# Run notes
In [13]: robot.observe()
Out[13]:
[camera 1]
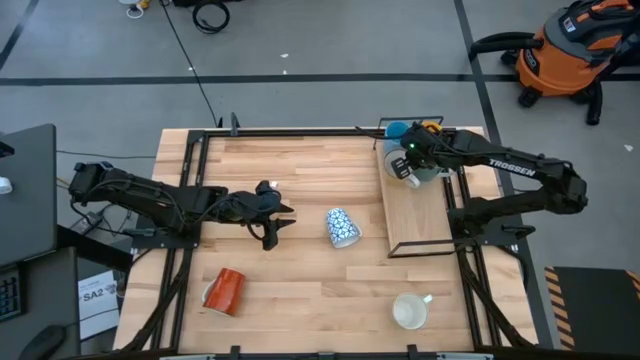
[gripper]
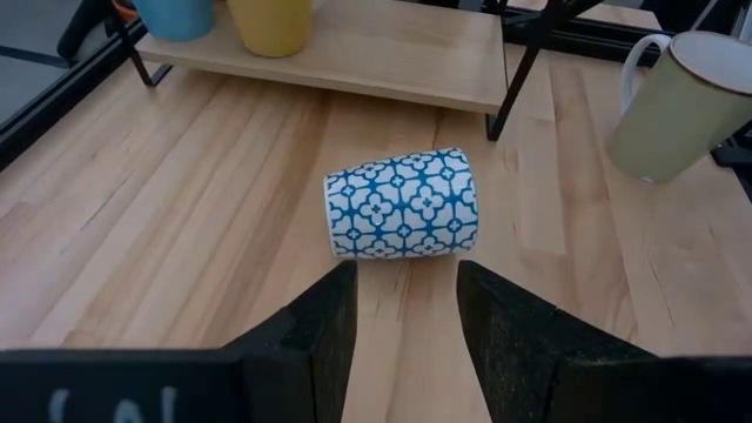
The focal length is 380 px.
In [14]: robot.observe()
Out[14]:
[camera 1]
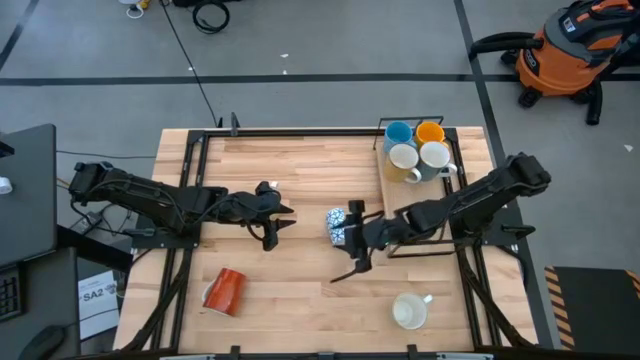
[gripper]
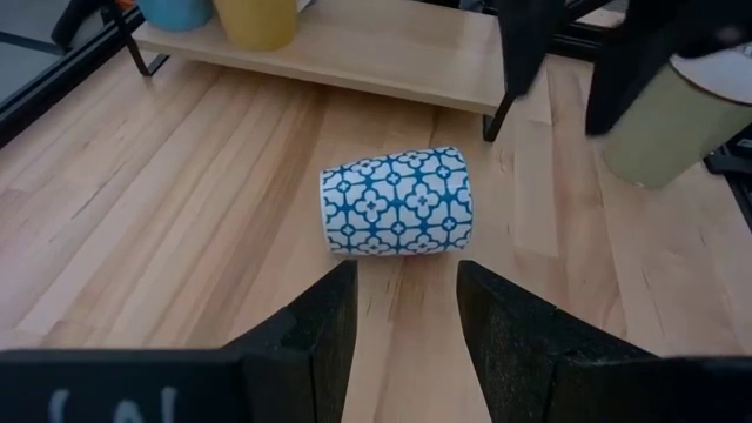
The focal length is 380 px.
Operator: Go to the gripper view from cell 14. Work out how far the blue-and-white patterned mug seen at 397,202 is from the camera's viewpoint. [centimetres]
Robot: 27
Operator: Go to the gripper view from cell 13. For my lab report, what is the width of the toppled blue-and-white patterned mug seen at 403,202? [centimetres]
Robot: 7
